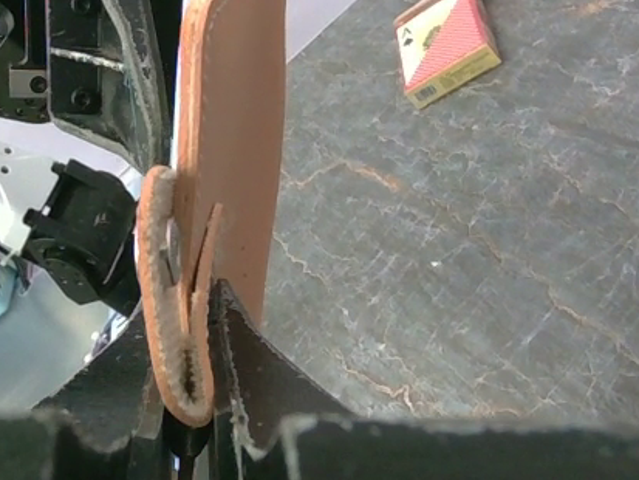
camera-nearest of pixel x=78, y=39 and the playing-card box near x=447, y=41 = pixel x=78, y=39
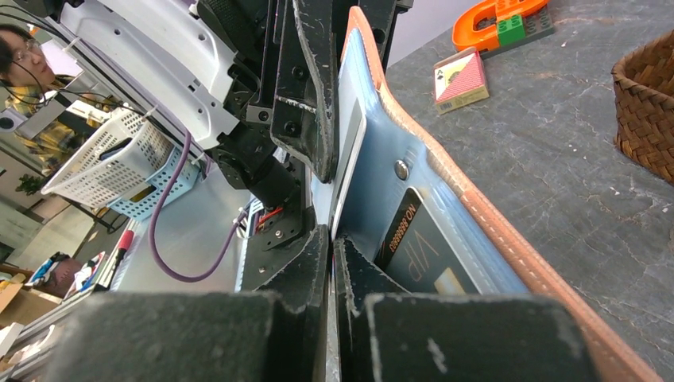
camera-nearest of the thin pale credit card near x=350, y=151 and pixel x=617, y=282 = the thin pale credit card near x=350, y=151
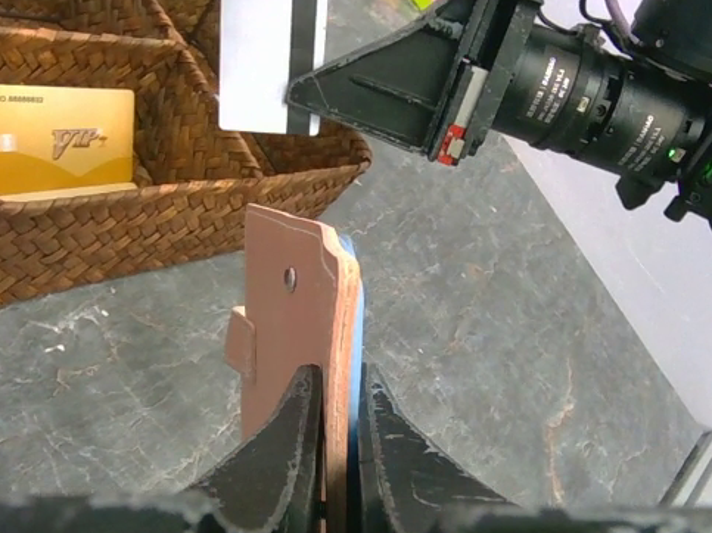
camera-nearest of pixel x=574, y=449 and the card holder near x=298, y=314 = the card holder near x=298, y=314
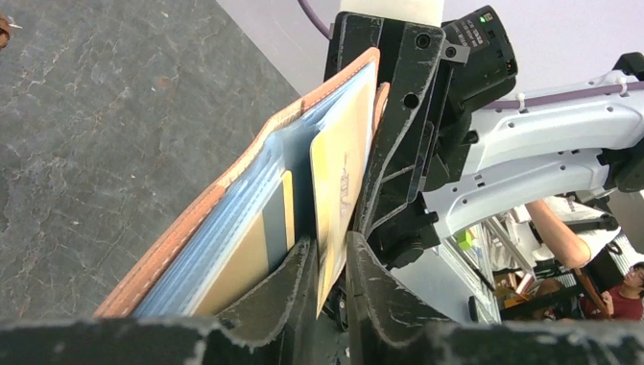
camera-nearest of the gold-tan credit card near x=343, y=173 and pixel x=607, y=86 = the gold-tan credit card near x=343, y=173
